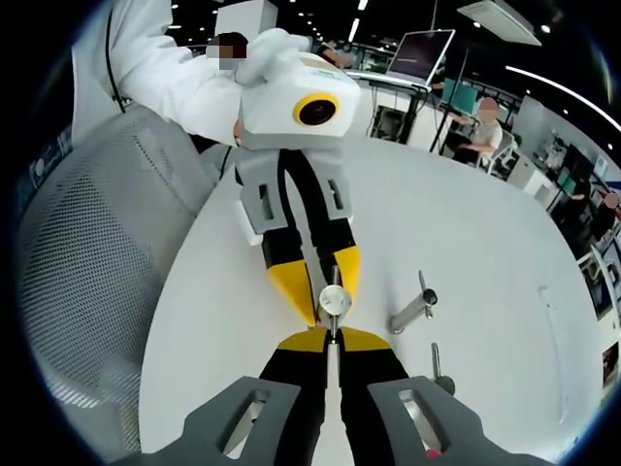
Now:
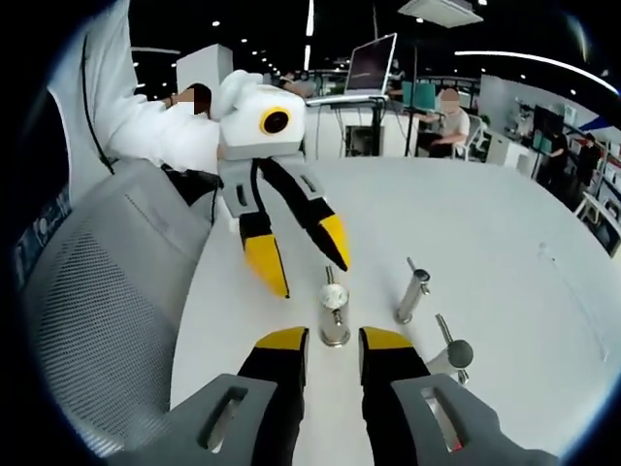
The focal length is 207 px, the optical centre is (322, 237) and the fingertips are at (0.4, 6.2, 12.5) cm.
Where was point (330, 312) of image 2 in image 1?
[328, 315]
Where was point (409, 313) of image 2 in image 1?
[403, 325]
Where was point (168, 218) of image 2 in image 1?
[175, 163]
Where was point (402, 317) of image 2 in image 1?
[394, 327]
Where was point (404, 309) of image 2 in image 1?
[399, 320]
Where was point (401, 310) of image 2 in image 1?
[396, 319]
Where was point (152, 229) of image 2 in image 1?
[156, 173]
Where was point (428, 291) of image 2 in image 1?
[431, 315]
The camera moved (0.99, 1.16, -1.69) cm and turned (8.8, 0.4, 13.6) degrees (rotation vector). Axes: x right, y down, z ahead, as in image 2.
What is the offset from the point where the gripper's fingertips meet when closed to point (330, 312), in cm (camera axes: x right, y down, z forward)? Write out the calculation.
Same point in image 1: (328, 315)
Lens distortion: small
Without the rotation = (328, 315) rotated by (-8.8, -0.4, -13.6) degrees = (350, 350)
Disparity in y = 350 - 312 = 38 px
Pixels from centre = 350 - 237 = 113 px
Depth = (focal length × move down - pixels from centre × move ahead) / disparity = (207 × 1.16 - 113 × (-1.69)) / 38 = (240.12 - (-190.97)) / 38 = 431.09 / 38 = 11.3 cm
Right of the camera ≈ 0.5 cm
Down from the camera ≈ 4.3 cm
Offset = (right, down, depth) - fingertips = (0.5, 4.3, 11.3) - (0.4, 6.2, 12.5) = (0.1, -1.9, -1.2) cm
Would closing now pinch that exact spot? no
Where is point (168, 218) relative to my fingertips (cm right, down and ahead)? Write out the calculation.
Same point in image 1: (175, 163)
Lens distortion: too large to triangulate
Estimated depth ≈ 23.4 cm
Right of the camera ≈ -22.0 cm
Down from the camera ≈ -2.7 cm
Offset = (right, down, depth) - fingertips = (-22.0, -2.7, 23.4) - (0.4, 6.2, 12.5) = (-22.4, -8.9, 10.9) cm
Would closing now pinch that exact spot? no
